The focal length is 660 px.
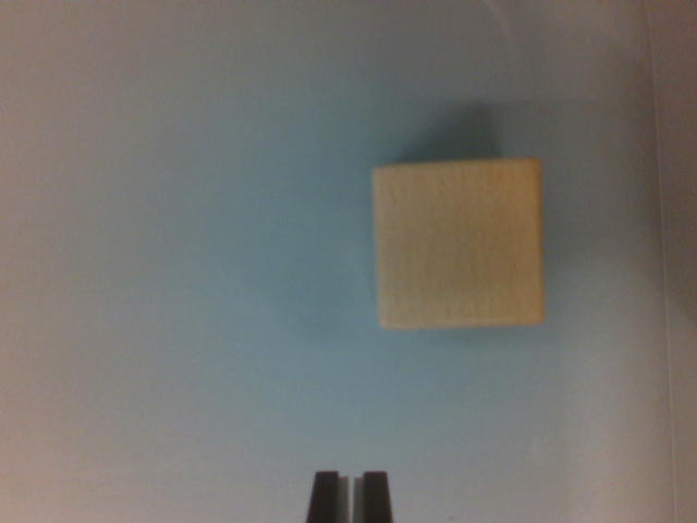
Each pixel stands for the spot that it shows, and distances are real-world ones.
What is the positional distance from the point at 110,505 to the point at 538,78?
0.654ft

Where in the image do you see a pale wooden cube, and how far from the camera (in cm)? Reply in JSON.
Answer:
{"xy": [457, 245], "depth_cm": 17.6}

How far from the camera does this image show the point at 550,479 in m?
0.223

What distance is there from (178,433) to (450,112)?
0.456 ft

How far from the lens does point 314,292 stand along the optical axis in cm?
22.1

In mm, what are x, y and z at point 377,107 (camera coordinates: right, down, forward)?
(8, -53, 217)

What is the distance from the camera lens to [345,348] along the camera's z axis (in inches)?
8.72

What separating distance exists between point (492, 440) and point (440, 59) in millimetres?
126

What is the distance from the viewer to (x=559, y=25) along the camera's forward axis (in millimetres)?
214

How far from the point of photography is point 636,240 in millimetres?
217

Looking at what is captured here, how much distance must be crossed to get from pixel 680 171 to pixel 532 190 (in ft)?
0.234

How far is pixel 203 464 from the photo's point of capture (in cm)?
22.5

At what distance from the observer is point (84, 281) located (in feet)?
0.728

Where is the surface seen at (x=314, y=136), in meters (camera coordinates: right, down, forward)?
(-0.013, -0.043, 0.218)

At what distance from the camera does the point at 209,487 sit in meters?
0.225
